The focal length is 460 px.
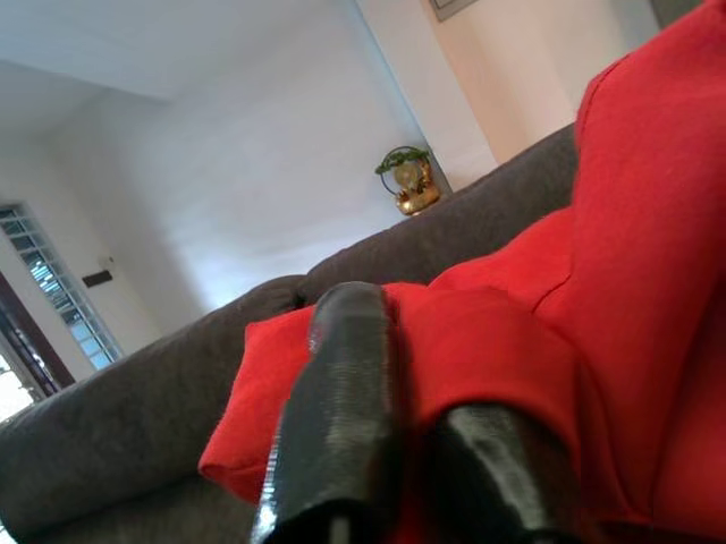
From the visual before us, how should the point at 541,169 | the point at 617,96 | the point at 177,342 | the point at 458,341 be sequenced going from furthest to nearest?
the point at 177,342 > the point at 541,169 > the point at 617,96 > the point at 458,341

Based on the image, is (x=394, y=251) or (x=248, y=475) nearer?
(x=248, y=475)

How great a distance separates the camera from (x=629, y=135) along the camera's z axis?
0.07 meters

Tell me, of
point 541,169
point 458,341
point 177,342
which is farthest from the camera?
point 177,342

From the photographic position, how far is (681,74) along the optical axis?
0.07 meters

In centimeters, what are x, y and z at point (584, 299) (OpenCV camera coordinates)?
(3.4, 0.5, 7.1)

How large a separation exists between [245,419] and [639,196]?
0.08 meters

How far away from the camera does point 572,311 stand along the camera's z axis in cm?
7.2

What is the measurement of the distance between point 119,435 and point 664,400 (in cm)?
79.0

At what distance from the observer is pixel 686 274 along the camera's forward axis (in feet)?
0.20

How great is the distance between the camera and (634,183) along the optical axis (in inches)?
2.76

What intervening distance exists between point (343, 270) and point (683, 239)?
0.58m

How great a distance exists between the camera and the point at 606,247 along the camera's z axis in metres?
0.07

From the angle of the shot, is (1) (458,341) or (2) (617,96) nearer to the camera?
(1) (458,341)

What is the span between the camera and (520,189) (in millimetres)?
556

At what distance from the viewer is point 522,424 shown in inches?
2.51

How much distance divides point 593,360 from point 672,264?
0.055 ft

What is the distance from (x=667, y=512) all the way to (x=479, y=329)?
0.117 feet

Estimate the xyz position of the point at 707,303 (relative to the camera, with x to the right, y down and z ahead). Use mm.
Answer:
(46, 4, 61)

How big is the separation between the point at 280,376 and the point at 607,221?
0.213ft

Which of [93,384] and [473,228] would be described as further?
[93,384]

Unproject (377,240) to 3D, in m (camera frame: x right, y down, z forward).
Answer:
(0.016, -0.041, 0.637)

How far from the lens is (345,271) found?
2.068ft
